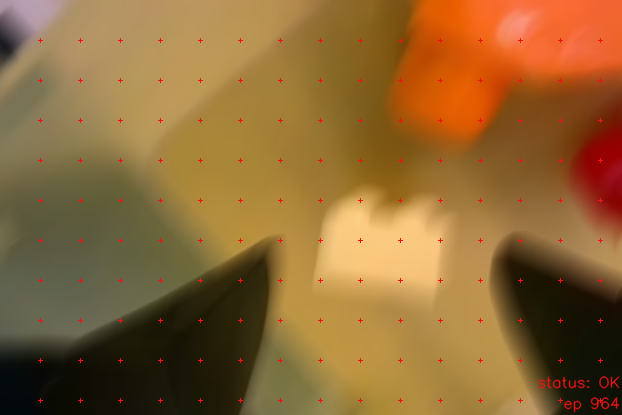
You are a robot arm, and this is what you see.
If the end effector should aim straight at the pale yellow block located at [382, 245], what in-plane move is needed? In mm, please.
5 mm to the left, 10 mm up
